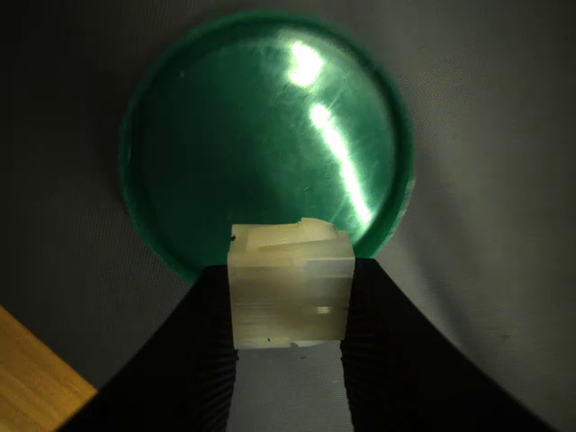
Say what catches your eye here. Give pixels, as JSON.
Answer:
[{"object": "white terminal", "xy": [290, 285]}, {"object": "green lid", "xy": [269, 135]}]

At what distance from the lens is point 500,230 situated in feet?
0.680

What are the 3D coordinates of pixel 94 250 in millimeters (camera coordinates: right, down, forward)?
(-68, 12, 193)

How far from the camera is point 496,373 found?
0.226 metres

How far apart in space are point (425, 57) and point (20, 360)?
176 mm

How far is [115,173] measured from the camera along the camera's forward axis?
186mm

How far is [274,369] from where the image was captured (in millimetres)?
217

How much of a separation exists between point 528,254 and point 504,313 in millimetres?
26

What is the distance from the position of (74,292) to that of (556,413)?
202 mm

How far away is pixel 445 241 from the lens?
206mm

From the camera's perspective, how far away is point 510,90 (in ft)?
0.607

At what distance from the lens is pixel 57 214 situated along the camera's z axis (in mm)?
188

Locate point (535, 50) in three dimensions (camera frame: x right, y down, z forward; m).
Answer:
(0.083, -0.055, 0.184)

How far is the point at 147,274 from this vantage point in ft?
0.656

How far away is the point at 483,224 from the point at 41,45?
164 millimetres
